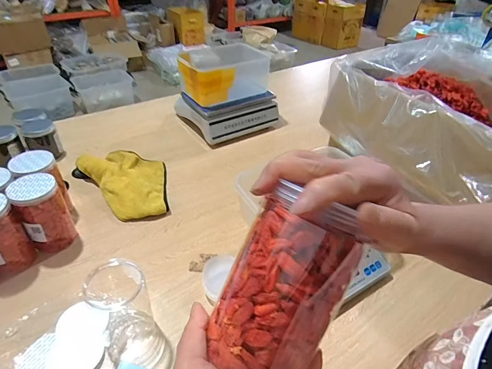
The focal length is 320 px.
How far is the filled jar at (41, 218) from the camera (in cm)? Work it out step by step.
Edges: (23, 175), (64, 249)
Actual size ~ 17.4 cm
Apparent size = sqrt((64 - 23)**2 + (249 - 175)**2) = 85 px
Depth = focal length * actual size / apparent size = 320 * 17.4 / 85 = 65.5 cm
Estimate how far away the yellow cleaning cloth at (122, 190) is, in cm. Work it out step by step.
Edges: (74, 173), (166, 173)
Actual size ~ 24.1 cm
Apparent size = 166 - 74 = 92 px
Depth = focal length * actual size / apparent size = 320 * 24.1 / 92 = 83.8 cm
